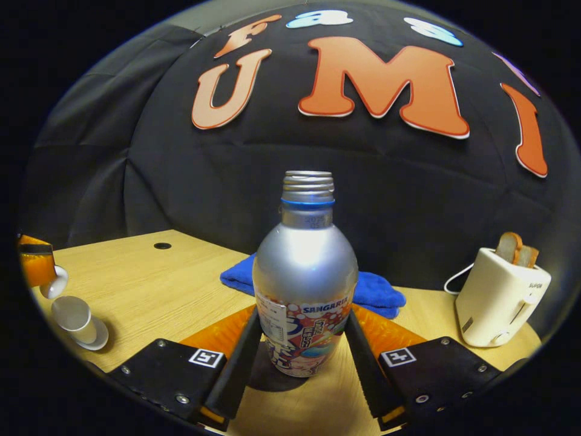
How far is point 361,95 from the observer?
0.818 feet

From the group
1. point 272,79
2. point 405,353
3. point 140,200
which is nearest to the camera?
point 405,353

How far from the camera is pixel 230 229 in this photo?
0.452 meters

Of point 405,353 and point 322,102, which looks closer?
point 405,353

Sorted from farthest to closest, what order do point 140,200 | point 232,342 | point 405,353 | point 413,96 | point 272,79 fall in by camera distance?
point 140,200 → point 272,79 → point 413,96 → point 232,342 → point 405,353

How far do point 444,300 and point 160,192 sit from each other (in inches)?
31.83

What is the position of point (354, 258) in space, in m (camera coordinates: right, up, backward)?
(0.033, -0.024, -0.094)

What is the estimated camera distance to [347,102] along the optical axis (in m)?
0.264

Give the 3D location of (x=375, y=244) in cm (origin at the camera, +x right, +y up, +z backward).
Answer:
(15.1, -5.4, -31.9)

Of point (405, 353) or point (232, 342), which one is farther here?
point (232, 342)

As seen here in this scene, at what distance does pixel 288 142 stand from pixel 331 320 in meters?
0.329

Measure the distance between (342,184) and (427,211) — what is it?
0.156 meters

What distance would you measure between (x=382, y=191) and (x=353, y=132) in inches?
4.79

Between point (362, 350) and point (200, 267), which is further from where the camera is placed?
point (200, 267)

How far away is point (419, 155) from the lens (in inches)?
9.66

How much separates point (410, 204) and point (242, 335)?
309mm

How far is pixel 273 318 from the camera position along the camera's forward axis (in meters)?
0.085

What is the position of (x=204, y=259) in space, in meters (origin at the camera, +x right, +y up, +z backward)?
(-0.187, -0.099, -0.380)

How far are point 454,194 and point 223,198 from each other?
477 millimetres

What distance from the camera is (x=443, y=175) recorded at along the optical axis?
23.6cm

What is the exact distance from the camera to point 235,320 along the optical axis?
0.109 meters

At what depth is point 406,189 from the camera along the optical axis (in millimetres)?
271

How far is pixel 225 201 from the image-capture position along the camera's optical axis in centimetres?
43.9
